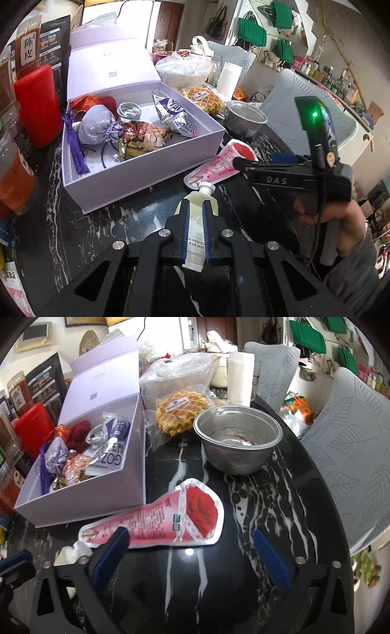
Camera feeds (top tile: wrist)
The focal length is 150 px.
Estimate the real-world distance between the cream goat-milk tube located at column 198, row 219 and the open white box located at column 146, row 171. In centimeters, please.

about 8.0 cm

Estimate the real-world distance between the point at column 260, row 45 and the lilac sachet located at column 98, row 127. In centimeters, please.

about 214.4 cm

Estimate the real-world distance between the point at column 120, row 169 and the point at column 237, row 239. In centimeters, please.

about 12.5 cm

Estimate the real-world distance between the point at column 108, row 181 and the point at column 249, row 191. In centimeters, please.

about 19.4 cm

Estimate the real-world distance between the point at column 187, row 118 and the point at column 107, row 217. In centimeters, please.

about 18.7 cm

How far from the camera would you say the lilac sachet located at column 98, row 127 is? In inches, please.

about 6.8 in

